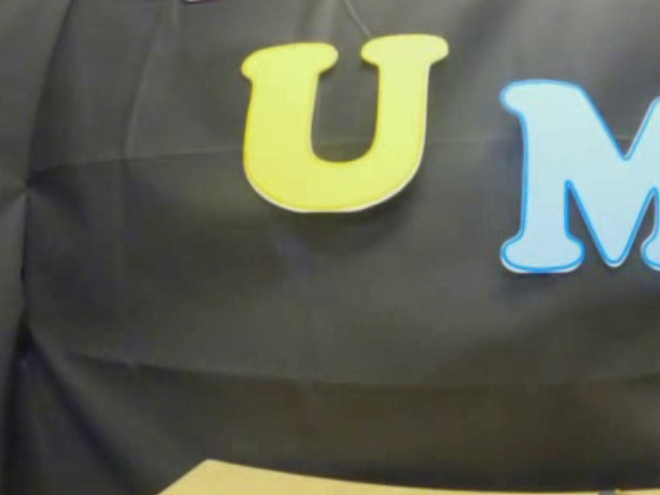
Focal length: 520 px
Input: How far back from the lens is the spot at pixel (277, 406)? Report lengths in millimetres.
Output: ~834 mm.
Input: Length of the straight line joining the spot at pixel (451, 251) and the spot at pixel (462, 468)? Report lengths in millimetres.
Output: ~395 mm.
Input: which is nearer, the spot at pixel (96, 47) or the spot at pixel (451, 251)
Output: The spot at pixel (451, 251).
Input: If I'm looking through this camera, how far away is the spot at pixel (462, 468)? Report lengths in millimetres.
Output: ~722 mm.
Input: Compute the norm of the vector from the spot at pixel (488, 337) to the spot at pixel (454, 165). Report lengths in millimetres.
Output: ~304 mm.
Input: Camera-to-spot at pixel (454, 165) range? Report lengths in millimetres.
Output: ~758 mm.
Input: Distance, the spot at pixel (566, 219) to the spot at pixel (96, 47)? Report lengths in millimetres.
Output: ~1112 mm.
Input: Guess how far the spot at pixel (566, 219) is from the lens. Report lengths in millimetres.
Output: ~699 mm.
